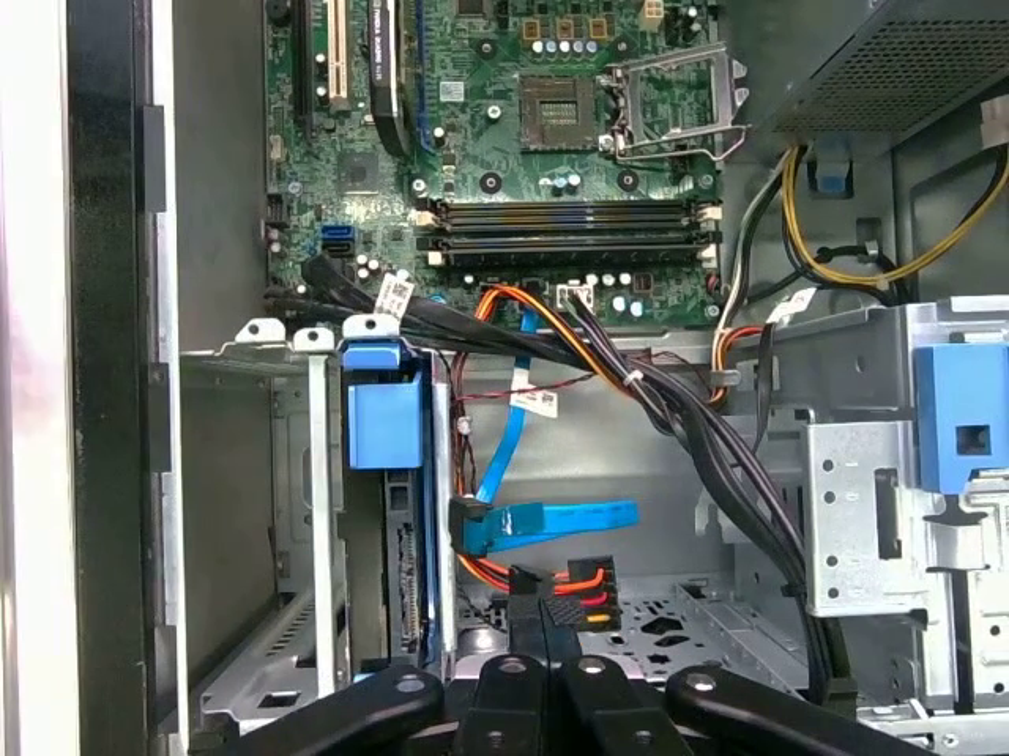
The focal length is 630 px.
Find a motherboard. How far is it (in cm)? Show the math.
Position in the image: (464, 145)
Edges: (268, 164), (716, 164)
Apparent size = 716 - 268 = 448 px
True size ≈ 24.5 cm
Distance = focal length * true size / apparent size = 630 * 24.5 / 448 = 34.5 cm
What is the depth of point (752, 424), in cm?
29.6
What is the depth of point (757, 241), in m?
0.355
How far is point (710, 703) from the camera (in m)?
0.103
